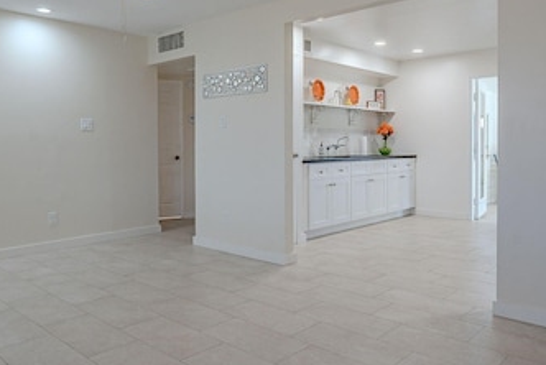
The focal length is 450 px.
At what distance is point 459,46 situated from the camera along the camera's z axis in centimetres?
617

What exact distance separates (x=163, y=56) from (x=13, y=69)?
164cm

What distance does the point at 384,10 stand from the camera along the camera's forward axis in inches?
174

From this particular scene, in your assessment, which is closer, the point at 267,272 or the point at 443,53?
the point at 267,272

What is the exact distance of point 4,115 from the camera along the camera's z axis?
14.9ft

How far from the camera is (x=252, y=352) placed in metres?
2.52

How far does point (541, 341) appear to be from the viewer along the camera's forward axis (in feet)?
8.71

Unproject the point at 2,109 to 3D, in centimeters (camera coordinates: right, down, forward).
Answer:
(-277, -76, 453)

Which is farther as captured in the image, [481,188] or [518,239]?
[481,188]

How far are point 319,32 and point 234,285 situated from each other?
10.7 feet

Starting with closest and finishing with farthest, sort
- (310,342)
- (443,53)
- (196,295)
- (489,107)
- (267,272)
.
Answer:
(310,342) → (196,295) → (267,272) → (443,53) → (489,107)

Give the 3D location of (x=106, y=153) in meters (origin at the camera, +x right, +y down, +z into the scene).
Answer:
(-2.01, -0.36, 5.38)

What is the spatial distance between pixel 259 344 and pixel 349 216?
354 cm

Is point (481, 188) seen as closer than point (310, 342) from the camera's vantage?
No

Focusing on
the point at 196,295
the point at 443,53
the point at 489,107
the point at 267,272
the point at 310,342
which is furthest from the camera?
the point at 489,107

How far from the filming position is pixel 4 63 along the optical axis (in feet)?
14.8

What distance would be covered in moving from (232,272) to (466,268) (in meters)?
2.13

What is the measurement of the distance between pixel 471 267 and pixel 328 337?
213 centimetres

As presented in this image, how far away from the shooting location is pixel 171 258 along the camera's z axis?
457 cm

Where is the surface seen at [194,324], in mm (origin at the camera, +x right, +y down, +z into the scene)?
(-497, 891, 2915)

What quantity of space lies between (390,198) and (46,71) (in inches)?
191

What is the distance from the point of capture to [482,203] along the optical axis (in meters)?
7.45

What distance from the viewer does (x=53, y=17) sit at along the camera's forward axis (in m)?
4.72
